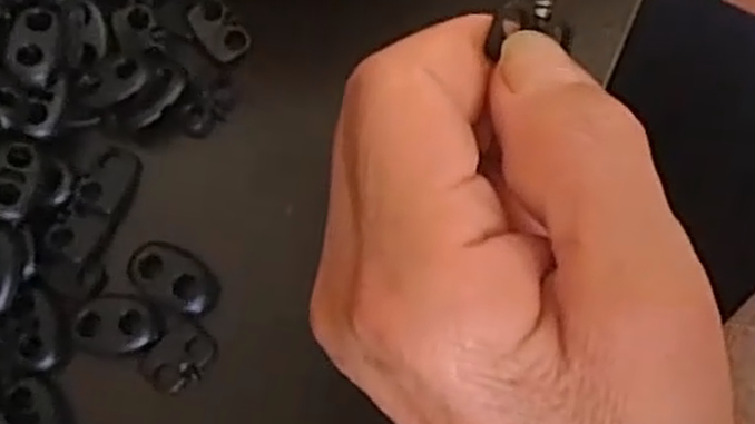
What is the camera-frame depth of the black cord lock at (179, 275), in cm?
21.1
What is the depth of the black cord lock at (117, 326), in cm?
20.9
